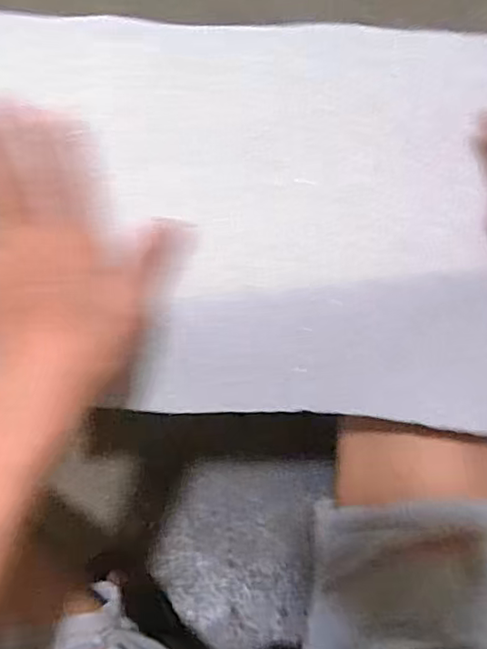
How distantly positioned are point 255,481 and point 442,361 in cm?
44.0

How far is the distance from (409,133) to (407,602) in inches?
13.06

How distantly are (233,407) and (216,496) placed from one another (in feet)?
1.336

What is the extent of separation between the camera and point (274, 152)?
369mm

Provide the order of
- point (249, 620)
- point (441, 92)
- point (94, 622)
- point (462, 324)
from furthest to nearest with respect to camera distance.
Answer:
point (249, 620)
point (94, 622)
point (462, 324)
point (441, 92)

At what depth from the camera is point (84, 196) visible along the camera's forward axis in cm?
35.3

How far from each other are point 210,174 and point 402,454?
0.262m

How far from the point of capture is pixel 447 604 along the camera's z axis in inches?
17.13

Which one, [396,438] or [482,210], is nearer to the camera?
[482,210]

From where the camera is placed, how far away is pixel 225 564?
74.6 centimetres

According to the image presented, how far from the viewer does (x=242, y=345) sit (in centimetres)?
39.8

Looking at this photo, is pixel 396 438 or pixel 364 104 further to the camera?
pixel 396 438

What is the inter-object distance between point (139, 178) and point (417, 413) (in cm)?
24.2

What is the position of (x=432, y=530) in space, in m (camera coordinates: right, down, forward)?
(0.139, 0.153, 0.445)

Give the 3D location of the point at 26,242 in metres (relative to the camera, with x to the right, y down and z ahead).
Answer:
(-0.125, -0.047, 0.342)

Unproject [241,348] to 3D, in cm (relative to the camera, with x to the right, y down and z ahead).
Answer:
(-0.2, 1.6, 39.8)

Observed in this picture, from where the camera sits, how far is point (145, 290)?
0.362 metres

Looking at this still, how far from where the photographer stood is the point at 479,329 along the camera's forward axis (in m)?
0.391

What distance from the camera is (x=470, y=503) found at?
0.438m

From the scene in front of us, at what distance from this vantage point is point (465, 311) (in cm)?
38.9

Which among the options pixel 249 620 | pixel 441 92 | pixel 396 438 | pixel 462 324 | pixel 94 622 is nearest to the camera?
pixel 441 92

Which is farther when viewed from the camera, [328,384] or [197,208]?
[328,384]
